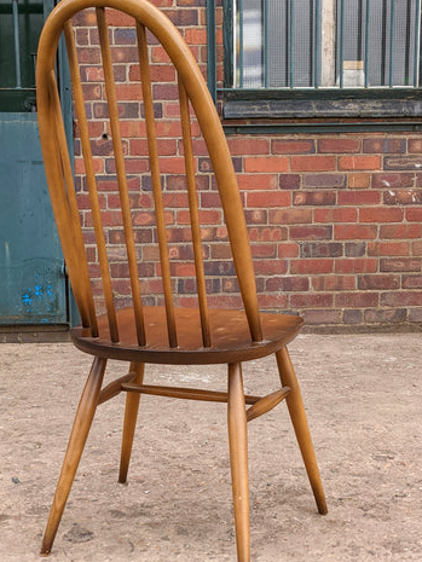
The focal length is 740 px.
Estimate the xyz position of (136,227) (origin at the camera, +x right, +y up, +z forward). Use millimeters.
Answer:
(-333, 235, 3282)

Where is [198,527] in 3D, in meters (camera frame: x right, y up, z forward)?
(-0.03, -0.53, 1.58)

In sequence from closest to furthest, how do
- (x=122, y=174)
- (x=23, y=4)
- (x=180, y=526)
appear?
1. (x=122, y=174)
2. (x=180, y=526)
3. (x=23, y=4)

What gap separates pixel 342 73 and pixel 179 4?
778 millimetres

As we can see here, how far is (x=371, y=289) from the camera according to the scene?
135 inches

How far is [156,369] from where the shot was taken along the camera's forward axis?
115 inches

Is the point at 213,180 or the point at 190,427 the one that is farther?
the point at 213,180

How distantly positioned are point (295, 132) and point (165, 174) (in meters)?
0.62

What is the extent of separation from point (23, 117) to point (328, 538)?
229cm

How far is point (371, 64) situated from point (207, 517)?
2396mm

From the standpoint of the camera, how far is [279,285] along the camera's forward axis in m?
3.38

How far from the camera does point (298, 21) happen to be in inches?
131

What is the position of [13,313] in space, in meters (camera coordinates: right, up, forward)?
(-0.87, -0.14, 3.25)

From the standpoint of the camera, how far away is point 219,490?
5.82 ft

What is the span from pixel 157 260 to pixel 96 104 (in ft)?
2.37

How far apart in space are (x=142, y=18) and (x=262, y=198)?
2161mm

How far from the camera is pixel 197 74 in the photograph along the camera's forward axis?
121cm

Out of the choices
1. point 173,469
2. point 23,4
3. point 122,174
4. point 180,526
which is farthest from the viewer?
point 23,4

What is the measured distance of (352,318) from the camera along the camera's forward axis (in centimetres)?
343

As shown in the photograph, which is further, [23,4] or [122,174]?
[23,4]

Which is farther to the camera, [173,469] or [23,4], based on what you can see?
[23,4]

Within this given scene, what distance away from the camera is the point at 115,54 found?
3197 millimetres

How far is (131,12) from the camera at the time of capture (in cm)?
119
